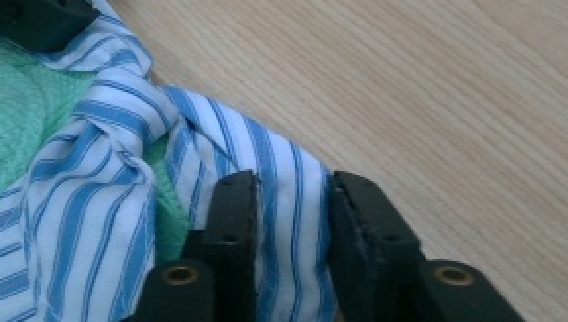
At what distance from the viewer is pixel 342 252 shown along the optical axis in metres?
0.082

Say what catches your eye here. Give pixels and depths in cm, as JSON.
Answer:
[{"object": "knot", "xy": [120, 126], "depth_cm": 9.5}]

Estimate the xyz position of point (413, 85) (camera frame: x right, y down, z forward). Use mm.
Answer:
(38, -22, 129)

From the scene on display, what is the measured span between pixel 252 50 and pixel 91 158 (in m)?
0.062

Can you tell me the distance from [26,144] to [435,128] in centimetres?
11.7

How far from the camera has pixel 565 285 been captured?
0.107m

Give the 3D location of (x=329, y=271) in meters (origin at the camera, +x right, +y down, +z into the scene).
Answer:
(0.009, 0.023, 0.089)

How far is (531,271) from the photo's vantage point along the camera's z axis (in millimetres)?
108

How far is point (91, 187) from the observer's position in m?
0.089

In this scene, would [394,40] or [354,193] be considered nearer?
[354,193]

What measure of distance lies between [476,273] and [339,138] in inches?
2.43

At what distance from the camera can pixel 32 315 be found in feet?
0.279

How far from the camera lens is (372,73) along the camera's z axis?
131mm

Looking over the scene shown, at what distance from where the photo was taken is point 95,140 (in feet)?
0.321

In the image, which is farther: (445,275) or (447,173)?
(447,173)

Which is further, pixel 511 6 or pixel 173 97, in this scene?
pixel 511 6

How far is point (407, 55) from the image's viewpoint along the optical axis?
13.3 cm

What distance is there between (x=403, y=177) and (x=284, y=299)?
52 millimetres
